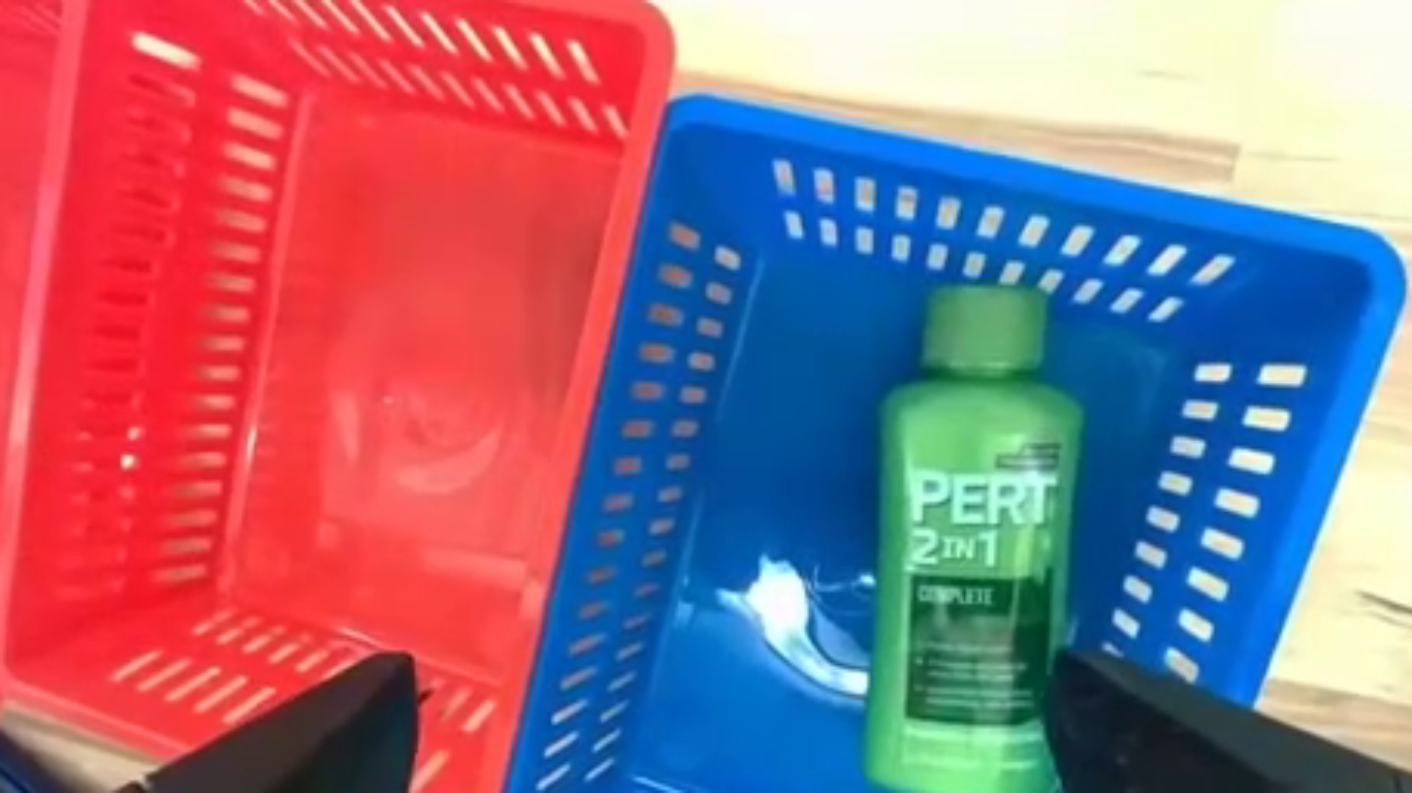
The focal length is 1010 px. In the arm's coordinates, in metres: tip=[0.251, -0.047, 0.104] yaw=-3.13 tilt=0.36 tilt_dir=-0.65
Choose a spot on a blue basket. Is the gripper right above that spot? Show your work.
Blue basket: at (698, 447)
Where the gripper would land: (863, 557)
Gap right in the picture ≈ -0.036 m
Gap up in the picture ≈ 0.022 m
Picture right, in the arm's axes = (cos(yaw), sin(yaw)) = (cos(-3.13), sin(-3.13)) = (-1.000, -0.012)
Picture up, in the arm's axes = (-sin(yaw), cos(yaw)) = (0.012, -1.000)
Move = gap right × picture right + gap up × picture up = -0.036 × (-1.000, -0.012) + 0.022 × (0.012, -1.000) = (0.036, -0.022) m
Goal = tip + move = (0.251, -0.047) + (0.036, -0.022) = (0.287, -0.069) m
Distance to move = √(0.036² + (-0.022)²) = 0.042 m
Lined up (within 0.02 m)? 0.042 ≥ 0.02, so no
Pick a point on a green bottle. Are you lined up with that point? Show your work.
Green bottle: at (976, 546)
Where the gripper would land: (863, 557)
Gap right in the picture ≈ 0.023 m
Gap up in the picture ≈ 0.007 m
Picture right, in the arm's axes = (cos(yaw), sin(yaw)) = (cos(-3.13), sin(-3.13)) = (-1.000, -0.012)
Picture up, in the arm's axes = (-sin(yaw), cos(yaw)) = (0.012, -1.000)
Move = gap right × picture right + gap up × picture up = 0.023 × (-1.000, -0.012) + 0.007 × (0.012, -1.000) = (-0.023, -0.007) m
Goal = tip + move = (0.251, -0.047) + (-0.023, -0.007) = (0.228, -0.054) m
Distance to move = √((-0.023)² + (-0.007)²) = 0.024 m
Lined up (within 0.02 m)? 0.024 ≥ 0.02, so no
